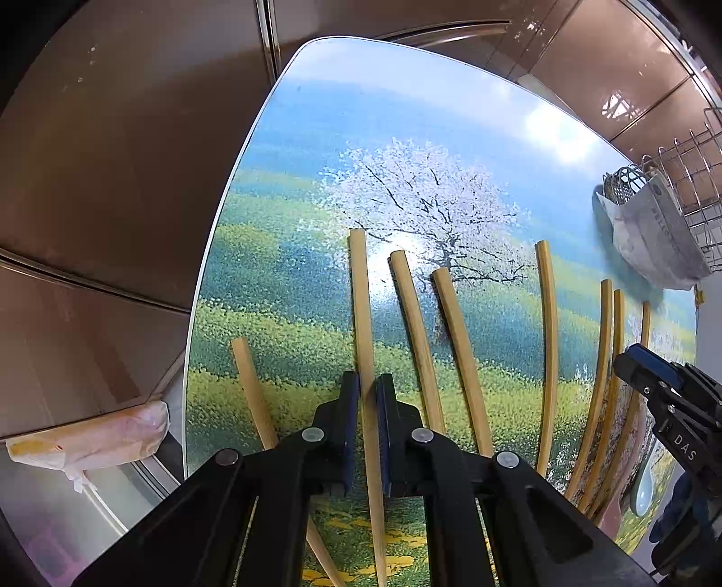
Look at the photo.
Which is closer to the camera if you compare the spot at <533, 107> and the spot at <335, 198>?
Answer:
Going with the spot at <335, 198>.
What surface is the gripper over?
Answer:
A tabletop with a printed landscape
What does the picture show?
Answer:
A black gripper is over a row of wooden sticks on a table printed with a blossoming tree and a field, with another gripper at the right.
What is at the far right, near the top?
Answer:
A metal wire rack
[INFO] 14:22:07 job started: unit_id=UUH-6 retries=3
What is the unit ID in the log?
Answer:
The unit ID is UUH-6.
